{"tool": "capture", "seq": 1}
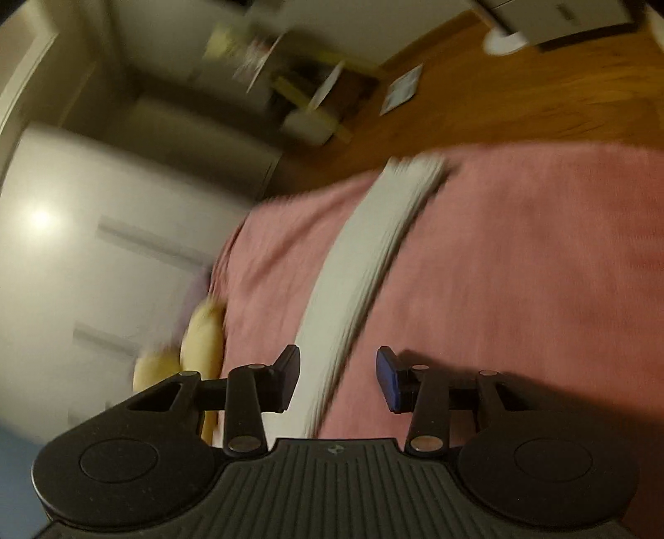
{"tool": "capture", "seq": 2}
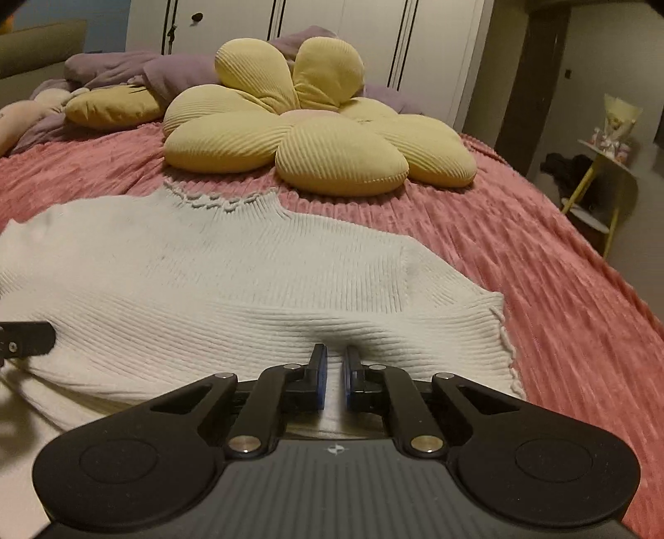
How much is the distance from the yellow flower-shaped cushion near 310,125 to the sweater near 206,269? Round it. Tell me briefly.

About 0.24 metres, straight-line.

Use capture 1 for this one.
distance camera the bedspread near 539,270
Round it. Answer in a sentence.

The depth is 0.11 metres.

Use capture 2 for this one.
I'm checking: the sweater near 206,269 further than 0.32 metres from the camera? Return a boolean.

false

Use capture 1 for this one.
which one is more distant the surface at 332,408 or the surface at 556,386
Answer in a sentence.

The more distant is the surface at 332,408.

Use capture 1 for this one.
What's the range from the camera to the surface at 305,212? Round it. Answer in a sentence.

It's 0.36 metres away.

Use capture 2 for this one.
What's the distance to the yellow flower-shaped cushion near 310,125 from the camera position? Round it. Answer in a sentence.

The yellow flower-shaped cushion near 310,125 sits about 0.34 metres away.

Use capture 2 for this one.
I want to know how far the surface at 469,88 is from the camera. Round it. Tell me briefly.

Estimated at 1.54 metres.

